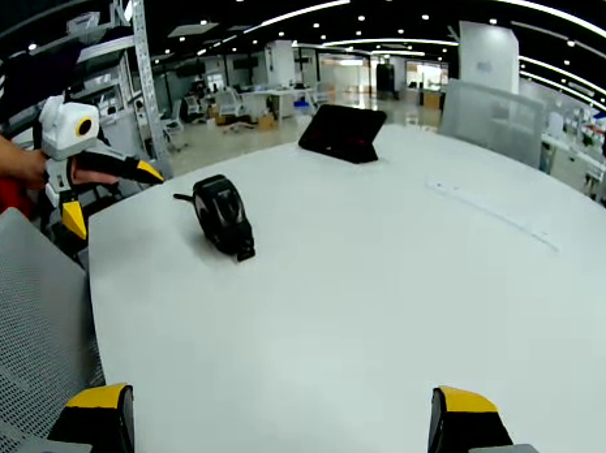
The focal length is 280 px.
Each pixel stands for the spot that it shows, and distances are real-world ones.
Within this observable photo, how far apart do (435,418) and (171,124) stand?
5.463 m

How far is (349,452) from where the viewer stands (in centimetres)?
13.3

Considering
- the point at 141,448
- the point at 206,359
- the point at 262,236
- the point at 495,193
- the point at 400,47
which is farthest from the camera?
the point at 400,47

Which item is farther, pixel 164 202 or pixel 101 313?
pixel 164 202

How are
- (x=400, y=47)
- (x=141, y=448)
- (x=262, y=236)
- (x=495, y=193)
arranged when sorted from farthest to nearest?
(x=400, y=47)
(x=495, y=193)
(x=262, y=236)
(x=141, y=448)

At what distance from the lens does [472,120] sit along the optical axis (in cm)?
95.1

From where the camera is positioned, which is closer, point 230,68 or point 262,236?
point 262,236

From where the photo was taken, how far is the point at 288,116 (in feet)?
15.356

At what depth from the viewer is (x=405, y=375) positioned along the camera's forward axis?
0.181m

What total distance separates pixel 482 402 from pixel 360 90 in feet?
19.427

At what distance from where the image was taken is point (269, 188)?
487mm

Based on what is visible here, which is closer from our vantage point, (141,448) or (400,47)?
(141,448)

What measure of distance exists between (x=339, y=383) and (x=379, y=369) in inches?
1.36

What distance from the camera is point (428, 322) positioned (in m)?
0.224

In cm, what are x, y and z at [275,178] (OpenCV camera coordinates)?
(-5.1, -9.1, 52.1)

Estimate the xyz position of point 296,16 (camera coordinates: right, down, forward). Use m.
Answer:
(-0.030, -4.105, 4.219)

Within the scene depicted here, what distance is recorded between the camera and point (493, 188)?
1.611ft

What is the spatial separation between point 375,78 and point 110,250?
19.420ft

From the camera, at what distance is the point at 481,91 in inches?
34.98

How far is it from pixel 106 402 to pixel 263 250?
26.1 centimetres

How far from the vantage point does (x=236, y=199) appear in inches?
12.17

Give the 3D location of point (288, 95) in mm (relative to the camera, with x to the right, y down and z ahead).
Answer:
(-220, -2363, 4576)

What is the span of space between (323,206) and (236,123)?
4633 mm
